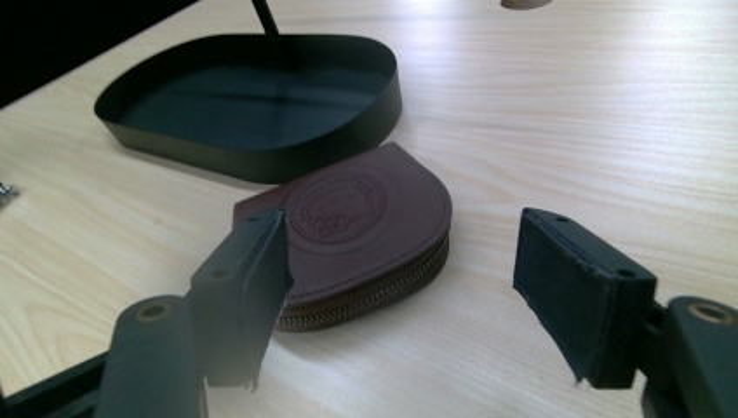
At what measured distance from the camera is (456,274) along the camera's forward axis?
179 mm

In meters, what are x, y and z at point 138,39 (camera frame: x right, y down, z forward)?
(-0.340, -0.250, 0.555)

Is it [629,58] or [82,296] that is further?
[629,58]

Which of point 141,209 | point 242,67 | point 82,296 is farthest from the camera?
point 242,67

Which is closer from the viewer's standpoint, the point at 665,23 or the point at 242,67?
the point at 665,23

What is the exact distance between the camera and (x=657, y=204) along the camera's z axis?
183mm

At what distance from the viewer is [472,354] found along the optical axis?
6.00 inches

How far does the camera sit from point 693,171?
0.19m

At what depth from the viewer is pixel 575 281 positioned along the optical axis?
76 millimetres

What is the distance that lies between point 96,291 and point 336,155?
0.530 feet

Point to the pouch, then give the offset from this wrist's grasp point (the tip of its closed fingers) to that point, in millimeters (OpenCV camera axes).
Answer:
[366,230], offset (-10, 4, 61)

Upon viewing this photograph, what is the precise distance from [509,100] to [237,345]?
25.2 centimetres

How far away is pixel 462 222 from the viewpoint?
0.20 metres

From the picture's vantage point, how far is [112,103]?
0.36 metres

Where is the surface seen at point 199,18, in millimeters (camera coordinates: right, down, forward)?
(-253, -285, 562)

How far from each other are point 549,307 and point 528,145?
6.50 inches

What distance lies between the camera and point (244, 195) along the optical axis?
250 millimetres

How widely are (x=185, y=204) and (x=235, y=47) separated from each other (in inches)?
8.53
